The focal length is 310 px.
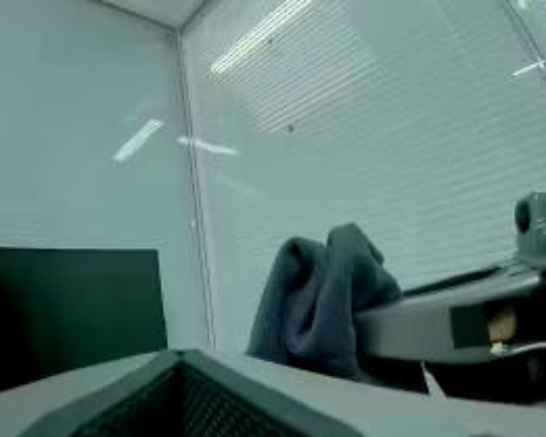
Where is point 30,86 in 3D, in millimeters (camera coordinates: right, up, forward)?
(-821, 469, 822)

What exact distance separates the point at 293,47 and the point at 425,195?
2.125 ft

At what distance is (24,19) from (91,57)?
320mm

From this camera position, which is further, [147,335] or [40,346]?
[147,335]

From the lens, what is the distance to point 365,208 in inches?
34.85

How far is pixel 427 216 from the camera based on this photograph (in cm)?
78.5

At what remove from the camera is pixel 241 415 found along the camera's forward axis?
3.17 inches

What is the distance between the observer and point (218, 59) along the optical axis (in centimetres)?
125.8

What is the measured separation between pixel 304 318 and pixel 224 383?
7.3cm

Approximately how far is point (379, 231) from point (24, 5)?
1.518m

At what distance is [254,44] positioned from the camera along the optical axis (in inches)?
44.63

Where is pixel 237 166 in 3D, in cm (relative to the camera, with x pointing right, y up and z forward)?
(-12.8, 19.6, 117.6)

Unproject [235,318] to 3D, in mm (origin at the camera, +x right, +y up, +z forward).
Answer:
(-128, -373, 1151)

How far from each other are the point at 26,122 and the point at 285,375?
3.704ft

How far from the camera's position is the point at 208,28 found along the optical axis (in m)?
1.304

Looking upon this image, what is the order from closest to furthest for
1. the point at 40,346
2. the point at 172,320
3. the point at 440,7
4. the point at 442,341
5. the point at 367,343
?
1. the point at 442,341
2. the point at 367,343
3. the point at 40,346
4. the point at 440,7
5. the point at 172,320

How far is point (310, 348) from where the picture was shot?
14.7 cm

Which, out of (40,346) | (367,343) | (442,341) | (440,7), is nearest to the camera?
(442,341)

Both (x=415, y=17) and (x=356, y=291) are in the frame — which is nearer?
(x=356, y=291)

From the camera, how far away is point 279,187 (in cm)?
105.9

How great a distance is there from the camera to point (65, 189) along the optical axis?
2.867 feet

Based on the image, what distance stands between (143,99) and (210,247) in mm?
697
